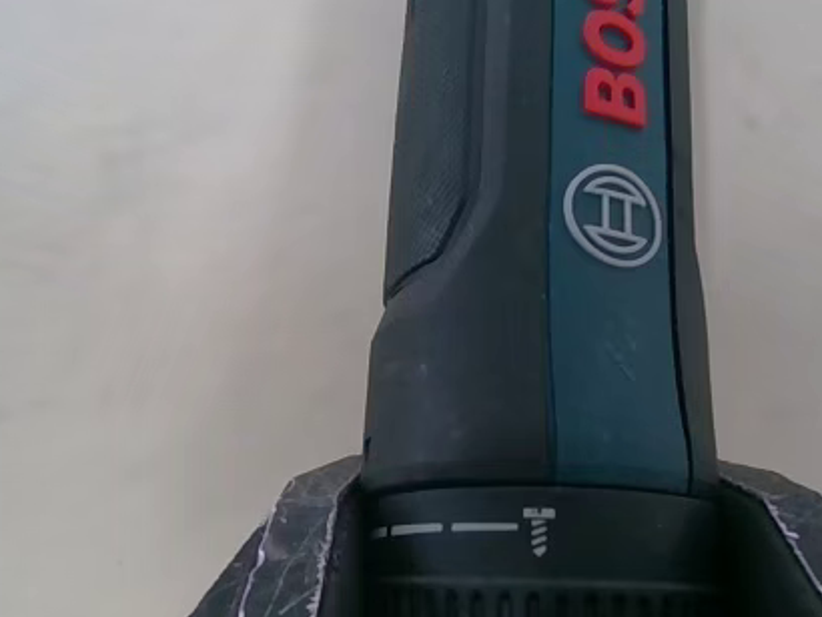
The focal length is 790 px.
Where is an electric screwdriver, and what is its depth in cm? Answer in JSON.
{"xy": [540, 477], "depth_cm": 7.4}
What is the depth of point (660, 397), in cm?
7.9
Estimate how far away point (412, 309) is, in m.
0.082
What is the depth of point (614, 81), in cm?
8.5
